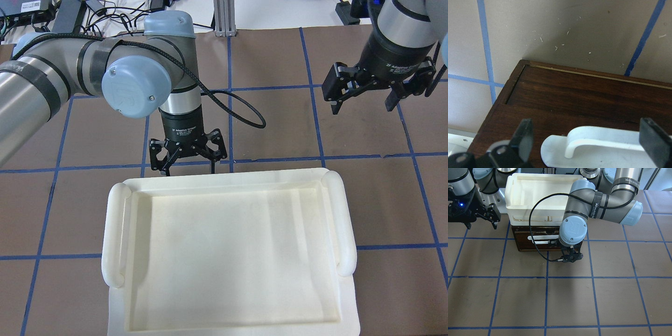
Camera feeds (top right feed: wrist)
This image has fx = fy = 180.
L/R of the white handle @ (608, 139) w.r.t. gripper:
right
